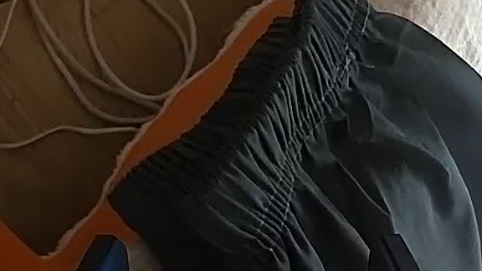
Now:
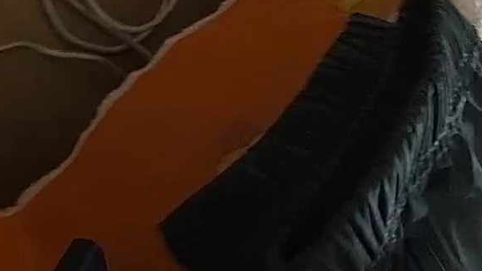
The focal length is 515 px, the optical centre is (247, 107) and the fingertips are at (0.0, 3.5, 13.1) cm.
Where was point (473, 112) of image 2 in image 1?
[364, 70]
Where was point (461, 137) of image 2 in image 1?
[356, 93]
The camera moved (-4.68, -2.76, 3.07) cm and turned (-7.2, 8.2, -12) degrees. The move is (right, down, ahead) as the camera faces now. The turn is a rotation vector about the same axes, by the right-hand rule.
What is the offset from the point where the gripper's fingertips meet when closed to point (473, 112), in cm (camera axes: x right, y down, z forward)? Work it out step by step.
In image 1: (364, 70)
Lens distortion: large, but it mostly cancels out here
Without the rotation = (364, 70) rotated by (7.2, -8.2, 12) degrees = (302, 23)
Disparity in x = 302 − 473 = -171 px
Pixels from centre = 302 − 247 = 55 px
Depth = (focal length × move right − pixels from centre × move ahead) / disparity = (515 × (-4.68) − 55 × 3.07) / (-171) = (-2410.2 − 168.85) / (-171) = -2579.05 / (-171) = 15.1 cm
Right of the camera ≈ 7.1 cm
Down from the camera ≈ 0.1 cm
Offset = (right, down, depth) − fingertips = (7.1, 0.1, 15.1) − (0.0, 3.5, 13.1) = (7.1, -3.4, 2.0) cm
Between the fingers? no
